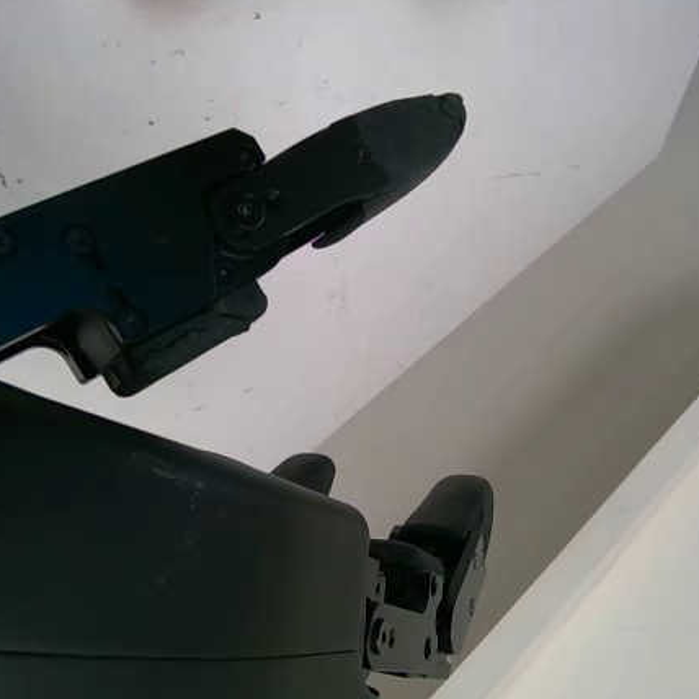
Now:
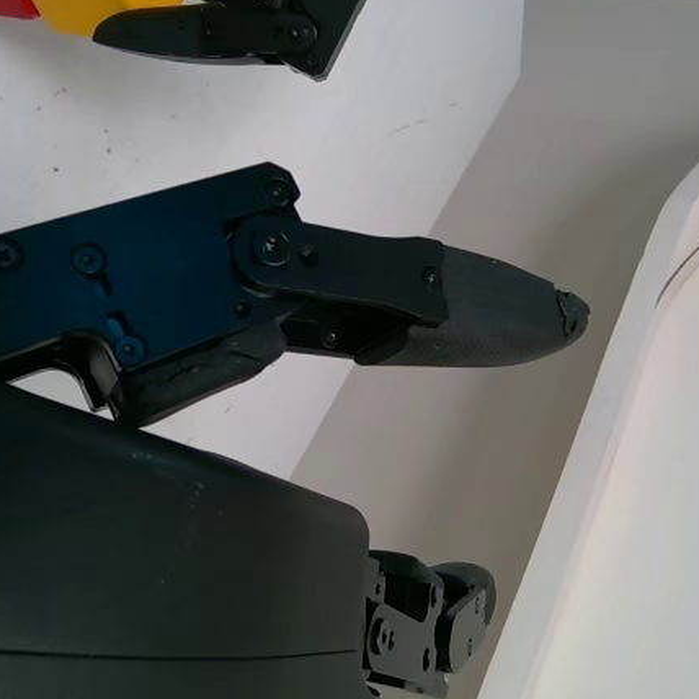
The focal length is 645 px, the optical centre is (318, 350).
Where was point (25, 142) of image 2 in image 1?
[129, 90]
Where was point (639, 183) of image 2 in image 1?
out of view
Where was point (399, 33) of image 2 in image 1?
[541, 83]
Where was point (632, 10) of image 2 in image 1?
out of view
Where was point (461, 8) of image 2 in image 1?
[615, 76]
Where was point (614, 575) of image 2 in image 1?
[572, 681]
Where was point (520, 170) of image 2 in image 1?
[623, 250]
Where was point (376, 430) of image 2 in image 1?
[390, 455]
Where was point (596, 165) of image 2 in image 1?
out of view
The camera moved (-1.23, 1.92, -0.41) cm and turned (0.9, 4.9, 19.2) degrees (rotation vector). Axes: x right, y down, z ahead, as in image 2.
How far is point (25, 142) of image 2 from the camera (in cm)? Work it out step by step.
In image 1: (129, 90)
Lens distortion: small
With the camera's turn undone = (129, 90) rotated by (-0.9, -4.9, -19.2) degrees = (-7, 181)
Shift in y = 181 - 142 = 39 px
Pixels from centre = 181 - 350 = -169 px
Depth = (focal length * move down - pixels from centre * move ahead) / shift = (645 * 1.92 - (-169) * (-0.41)) / 39 = (1238.4 - 69.29) / 39 = 1169.11 / 39 = 30.0 cm
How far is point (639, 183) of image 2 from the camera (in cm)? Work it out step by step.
In image 1: out of view, so can't triangulate
Estimated depth ~ 109.5 cm
